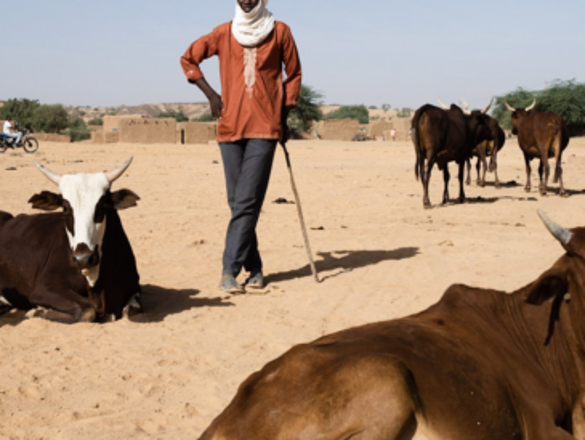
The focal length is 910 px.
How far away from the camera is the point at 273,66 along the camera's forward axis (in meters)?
9.04

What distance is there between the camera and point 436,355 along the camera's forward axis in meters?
4.21

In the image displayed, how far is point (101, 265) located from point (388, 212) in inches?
331

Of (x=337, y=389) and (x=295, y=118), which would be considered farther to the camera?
(x=295, y=118)

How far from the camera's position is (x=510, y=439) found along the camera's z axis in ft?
13.7

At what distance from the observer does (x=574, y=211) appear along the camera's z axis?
15202 millimetres

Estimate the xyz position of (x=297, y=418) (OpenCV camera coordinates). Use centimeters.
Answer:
(2, 84, 382)

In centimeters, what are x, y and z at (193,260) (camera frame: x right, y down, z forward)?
(-119, 49, 1075)

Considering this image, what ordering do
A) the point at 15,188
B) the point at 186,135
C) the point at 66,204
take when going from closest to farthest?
the point at 66,204 < the point at 15,188 < the point at 186,135

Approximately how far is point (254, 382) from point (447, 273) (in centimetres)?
561

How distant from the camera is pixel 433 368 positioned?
13.5 feet

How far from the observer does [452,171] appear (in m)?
28.4

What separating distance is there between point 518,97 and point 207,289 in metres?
57.4

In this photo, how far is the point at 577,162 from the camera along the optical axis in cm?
2818

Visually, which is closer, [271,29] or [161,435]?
[161,435]

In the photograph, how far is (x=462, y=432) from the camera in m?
3.97

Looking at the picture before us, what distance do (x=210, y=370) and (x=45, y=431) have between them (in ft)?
4.78

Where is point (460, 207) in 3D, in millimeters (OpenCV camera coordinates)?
(2936, -205, 16015)

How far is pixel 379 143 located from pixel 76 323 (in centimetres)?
3942

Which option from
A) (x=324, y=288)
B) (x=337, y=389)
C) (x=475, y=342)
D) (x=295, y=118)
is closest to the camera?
(x=337, y=389)

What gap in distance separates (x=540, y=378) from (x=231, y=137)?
4.94 m

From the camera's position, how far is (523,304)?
16.3 ft
